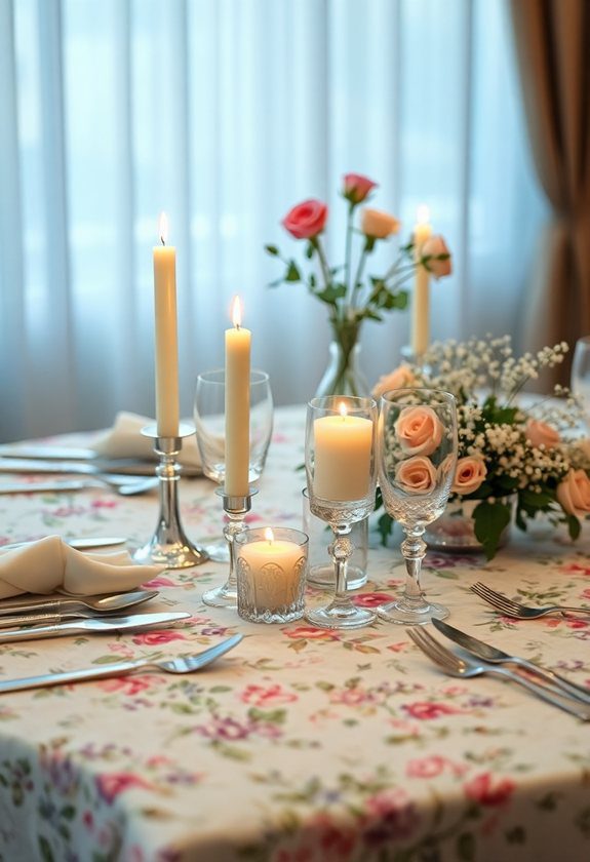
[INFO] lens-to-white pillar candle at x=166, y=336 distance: 1.43 metres
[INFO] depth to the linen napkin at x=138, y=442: 1.70 metres
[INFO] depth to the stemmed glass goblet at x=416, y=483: 1.30 metres
